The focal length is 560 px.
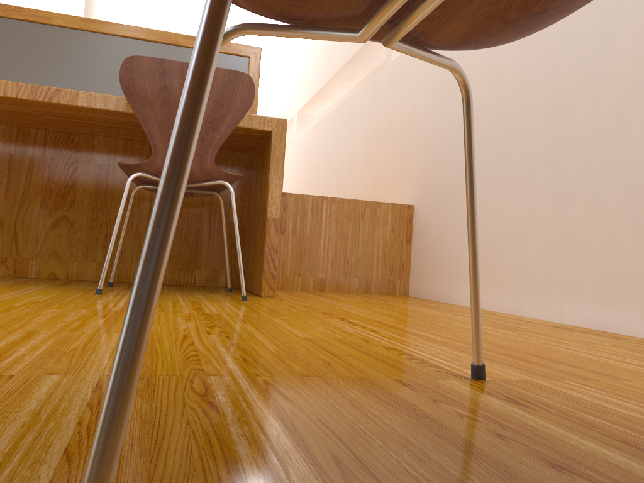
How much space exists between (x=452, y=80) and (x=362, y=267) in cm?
87

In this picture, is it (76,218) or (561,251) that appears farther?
(76,218)

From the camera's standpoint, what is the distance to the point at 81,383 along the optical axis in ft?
1.75

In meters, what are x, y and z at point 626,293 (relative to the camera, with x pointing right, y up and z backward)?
(0.74, -0.13, -1.36)

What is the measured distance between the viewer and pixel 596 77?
1509mm

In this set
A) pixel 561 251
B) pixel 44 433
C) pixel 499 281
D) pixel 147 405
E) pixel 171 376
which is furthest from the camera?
pixel 499 281

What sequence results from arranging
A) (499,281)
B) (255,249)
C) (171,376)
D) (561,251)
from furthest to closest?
(255,249) > (499,281) > (561,251) > (171,376)

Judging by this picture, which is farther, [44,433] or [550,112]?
[550,112]

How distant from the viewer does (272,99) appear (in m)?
7.05

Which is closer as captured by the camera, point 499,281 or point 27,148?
point 499,281

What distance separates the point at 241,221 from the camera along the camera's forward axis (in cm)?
229

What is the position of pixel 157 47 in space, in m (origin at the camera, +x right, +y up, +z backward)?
(-0.67, 0.78, -2.26)

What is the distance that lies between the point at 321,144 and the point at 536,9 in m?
3.75

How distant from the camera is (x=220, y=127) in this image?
167 cm

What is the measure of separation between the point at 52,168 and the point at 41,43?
490mm

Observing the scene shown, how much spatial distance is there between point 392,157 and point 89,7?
3.50 m

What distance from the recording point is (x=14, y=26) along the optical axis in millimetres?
2113

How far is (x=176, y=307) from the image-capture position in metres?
1.34

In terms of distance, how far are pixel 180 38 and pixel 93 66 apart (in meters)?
0.36

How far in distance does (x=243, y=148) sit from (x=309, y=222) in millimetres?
439

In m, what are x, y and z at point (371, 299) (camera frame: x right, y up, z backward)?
(0.19, -0.22, -2.10)

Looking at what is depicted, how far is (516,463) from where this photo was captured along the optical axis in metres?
0.39

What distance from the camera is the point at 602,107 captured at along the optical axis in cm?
148
